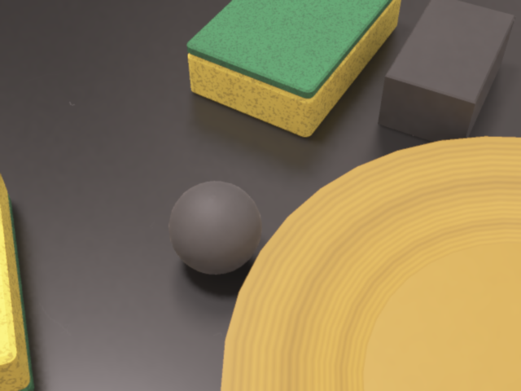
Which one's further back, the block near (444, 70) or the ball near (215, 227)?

the block

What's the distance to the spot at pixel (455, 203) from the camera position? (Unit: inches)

13.5 inches

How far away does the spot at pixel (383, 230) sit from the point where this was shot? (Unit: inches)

13.1 inches

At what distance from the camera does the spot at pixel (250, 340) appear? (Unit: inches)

11.4 inches

